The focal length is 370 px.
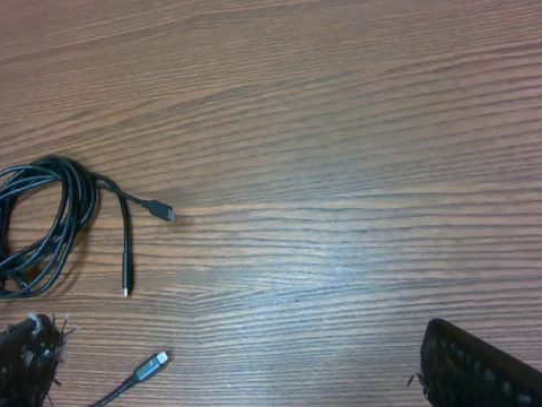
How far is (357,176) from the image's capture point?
30.9 centimetres

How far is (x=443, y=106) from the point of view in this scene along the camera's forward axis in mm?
319

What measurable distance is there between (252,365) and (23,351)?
221 mm

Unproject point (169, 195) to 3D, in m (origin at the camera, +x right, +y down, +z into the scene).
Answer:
(-0.092, -0.008, 0.327)

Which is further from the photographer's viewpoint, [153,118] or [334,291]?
[153,118]

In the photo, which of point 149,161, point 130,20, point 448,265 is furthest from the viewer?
point 130,20

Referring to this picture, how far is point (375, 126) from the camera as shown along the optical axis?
1.055 ft

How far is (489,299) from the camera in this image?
267mm

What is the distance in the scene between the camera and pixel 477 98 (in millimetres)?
317

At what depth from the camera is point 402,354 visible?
0.862 ft

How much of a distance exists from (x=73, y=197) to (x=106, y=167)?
0.044m

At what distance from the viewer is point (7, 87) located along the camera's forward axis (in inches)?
15.78

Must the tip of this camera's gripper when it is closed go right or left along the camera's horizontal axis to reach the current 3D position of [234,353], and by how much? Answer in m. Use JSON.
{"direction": "left", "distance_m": 0.021}

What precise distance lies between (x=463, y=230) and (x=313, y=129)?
14.4cm

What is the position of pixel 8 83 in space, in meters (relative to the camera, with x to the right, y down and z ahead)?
(-0.307, -0.141, 0.403)

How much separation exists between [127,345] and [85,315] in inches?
1.86

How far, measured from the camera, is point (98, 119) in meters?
0.367

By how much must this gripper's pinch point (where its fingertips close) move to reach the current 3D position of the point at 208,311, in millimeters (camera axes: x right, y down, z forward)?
(-43, 51, 195)

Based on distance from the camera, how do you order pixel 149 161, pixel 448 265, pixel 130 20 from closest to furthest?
pixel 448 265
pixel 149 161
pixel 130 20

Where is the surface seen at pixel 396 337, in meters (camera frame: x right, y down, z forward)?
(0.089, 0.095, 0.267)

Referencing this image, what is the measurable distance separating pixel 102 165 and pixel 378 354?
0.293 metres

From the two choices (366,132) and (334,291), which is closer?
(334,291)

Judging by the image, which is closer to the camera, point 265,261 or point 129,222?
point 265,261

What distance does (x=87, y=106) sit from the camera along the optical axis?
0.374 metres

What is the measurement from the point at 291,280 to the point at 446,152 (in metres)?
0.163

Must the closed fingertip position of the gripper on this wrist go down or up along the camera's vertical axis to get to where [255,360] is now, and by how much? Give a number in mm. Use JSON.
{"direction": "down", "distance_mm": 82}

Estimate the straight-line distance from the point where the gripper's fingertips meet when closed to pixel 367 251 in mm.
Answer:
210
